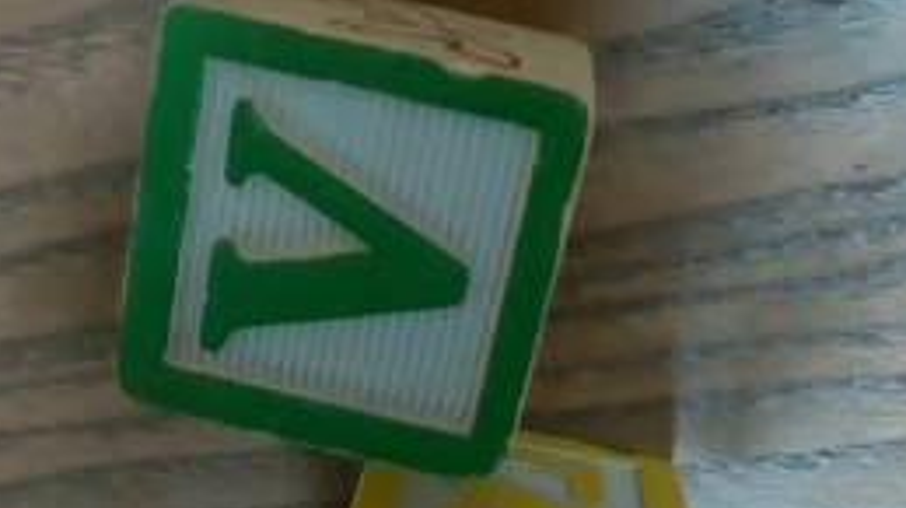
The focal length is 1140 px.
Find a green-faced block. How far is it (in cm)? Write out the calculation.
Location: (372, 120)
Opposite edges: (143, 173), (555, 269)
Apparent size = √((555 - 143)² + (269 - 173)²) = 423 px
Physical size ≈ 2.9 cm
Distance = focal length × physical size / apparent size = 1140 × 2.9 / 423 = 7.8 cm
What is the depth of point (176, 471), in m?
0.120
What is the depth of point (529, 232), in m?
0.077
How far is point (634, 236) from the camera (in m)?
0.108
